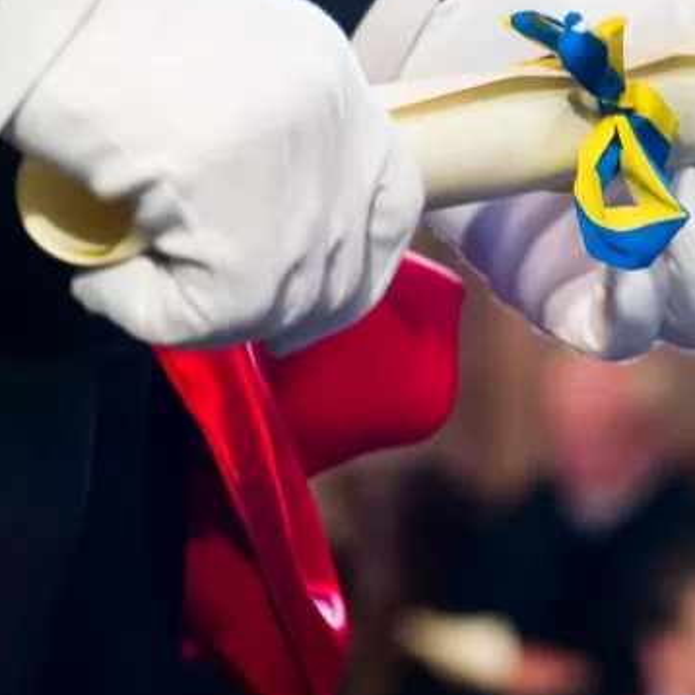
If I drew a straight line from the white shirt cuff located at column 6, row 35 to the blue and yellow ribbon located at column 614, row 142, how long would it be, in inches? 7.7 inches
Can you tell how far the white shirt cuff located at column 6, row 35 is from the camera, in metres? 0.636 metres
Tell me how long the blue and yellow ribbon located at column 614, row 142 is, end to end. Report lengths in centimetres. 7.7 centimetres
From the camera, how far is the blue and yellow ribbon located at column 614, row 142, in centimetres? 73.8 centimetres
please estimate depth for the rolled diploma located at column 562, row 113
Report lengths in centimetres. 74.9 centimetres
